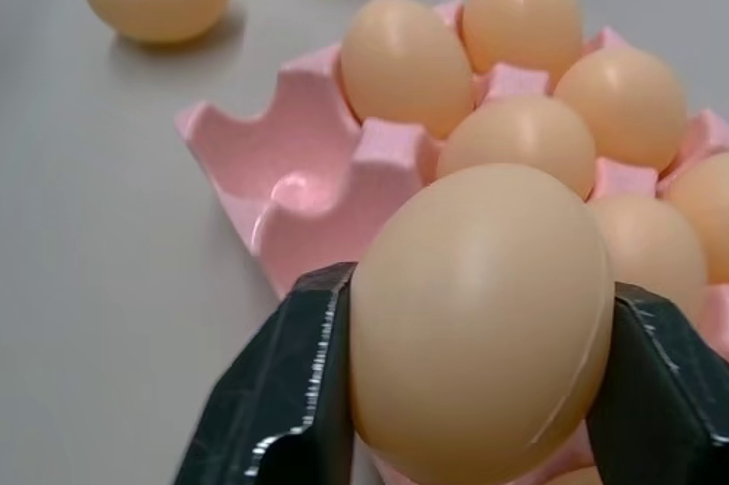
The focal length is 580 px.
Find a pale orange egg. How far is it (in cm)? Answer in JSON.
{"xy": [481, 321], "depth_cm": 7.2}
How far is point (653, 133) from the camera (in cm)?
16.4
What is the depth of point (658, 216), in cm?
13.2
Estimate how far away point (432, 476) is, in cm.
7.7
